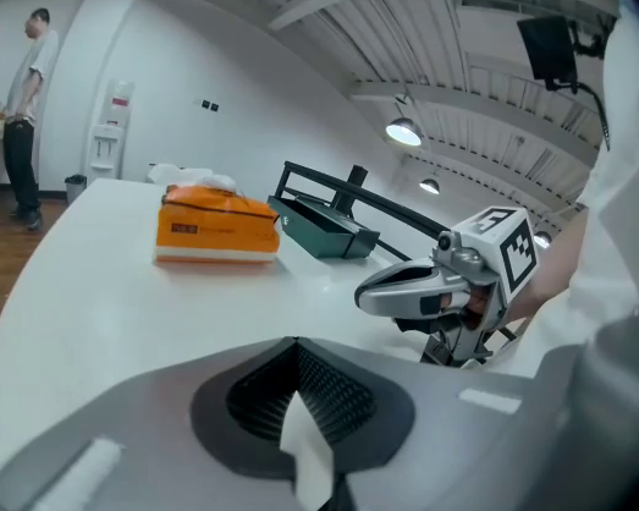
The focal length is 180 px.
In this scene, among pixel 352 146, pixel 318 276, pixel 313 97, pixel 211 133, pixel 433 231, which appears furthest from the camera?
pixel 352 146

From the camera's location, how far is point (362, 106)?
2.947 m

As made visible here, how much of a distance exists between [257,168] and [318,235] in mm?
2534

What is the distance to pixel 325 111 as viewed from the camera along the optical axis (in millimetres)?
2626

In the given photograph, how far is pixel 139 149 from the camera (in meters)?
1.278

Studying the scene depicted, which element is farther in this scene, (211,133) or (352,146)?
(352,146)

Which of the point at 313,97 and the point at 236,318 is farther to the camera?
the point at 313,97

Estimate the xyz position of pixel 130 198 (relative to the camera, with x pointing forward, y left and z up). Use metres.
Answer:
(0.222, 0.340, 0.102)

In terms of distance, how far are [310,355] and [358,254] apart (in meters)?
0.442

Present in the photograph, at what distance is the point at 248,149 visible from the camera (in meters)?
2.195

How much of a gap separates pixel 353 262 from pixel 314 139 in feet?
9.851

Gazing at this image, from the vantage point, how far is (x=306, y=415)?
0.361 ft

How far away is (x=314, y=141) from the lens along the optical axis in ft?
9.092

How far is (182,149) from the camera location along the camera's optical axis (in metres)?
1.634

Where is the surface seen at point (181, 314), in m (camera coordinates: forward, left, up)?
(0.127, 0.115, -0.052)

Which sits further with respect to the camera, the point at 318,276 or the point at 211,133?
the point at 211,133

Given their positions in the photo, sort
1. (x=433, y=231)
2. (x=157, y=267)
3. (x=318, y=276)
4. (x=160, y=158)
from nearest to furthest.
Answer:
(x=157, y=267) < (x=318, y=276) < (x=433, y=231) < (x=160, y=158)

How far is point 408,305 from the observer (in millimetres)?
155

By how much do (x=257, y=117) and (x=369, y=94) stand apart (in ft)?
6.211

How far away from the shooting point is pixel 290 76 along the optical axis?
78.16 inches

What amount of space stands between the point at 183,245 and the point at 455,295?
269 mm

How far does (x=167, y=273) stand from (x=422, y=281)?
0.251 meters

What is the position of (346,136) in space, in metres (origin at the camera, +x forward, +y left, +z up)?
(3.131, -0.562, 2.249)
